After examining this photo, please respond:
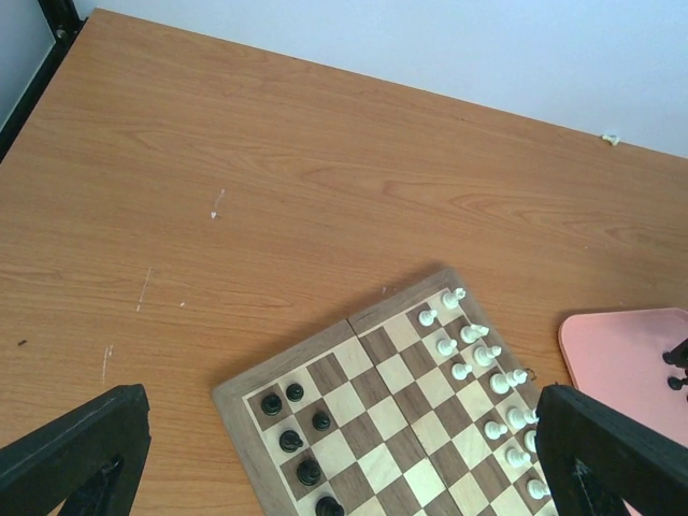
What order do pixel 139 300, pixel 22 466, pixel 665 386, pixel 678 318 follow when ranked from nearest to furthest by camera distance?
pixel 22 466
pixel 139 300
pixel 665 386
pixel 678 318

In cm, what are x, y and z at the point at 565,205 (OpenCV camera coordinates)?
(32.3, -7.7, 59.6)

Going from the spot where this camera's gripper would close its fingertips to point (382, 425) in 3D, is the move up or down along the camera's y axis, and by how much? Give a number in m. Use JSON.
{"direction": "down", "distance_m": 0.115}

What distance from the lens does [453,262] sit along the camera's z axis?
1.663 ft

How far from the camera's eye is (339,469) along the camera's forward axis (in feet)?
1.165

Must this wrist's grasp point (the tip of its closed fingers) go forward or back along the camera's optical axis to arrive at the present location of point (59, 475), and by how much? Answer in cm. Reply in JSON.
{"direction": "back", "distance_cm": 2.9}

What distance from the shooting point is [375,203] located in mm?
519

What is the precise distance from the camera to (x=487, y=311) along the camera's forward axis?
48.8cm

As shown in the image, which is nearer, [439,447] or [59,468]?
[59,468]

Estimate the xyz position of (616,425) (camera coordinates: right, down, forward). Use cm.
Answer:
(4.8, 2.8, 7.1)

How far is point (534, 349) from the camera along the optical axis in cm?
48.0

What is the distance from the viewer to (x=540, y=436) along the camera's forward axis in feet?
0.309

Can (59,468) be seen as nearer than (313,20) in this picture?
Yes

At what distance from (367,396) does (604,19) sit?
53.6 centimetres

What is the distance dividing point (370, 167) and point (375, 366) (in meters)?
0.262

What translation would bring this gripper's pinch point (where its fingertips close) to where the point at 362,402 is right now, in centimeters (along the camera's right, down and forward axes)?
(2.0, 9.6, 28.9)

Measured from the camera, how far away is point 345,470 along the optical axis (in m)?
0.356

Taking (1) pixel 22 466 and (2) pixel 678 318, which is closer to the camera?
(1) pixel 22 466

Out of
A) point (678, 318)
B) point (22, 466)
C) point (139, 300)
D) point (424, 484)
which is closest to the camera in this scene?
point (22, 466)

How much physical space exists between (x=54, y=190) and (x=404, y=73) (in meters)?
0.475

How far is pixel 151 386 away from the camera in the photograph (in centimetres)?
37.2

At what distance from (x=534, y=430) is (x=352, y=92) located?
18.88 inches

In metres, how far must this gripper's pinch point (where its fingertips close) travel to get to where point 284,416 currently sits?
0.291

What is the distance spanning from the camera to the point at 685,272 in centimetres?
59.3

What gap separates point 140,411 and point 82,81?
54.9cm

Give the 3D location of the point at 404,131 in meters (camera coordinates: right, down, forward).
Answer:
(0.091, -0.180, 0.587)

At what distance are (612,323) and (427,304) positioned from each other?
10.24 inches
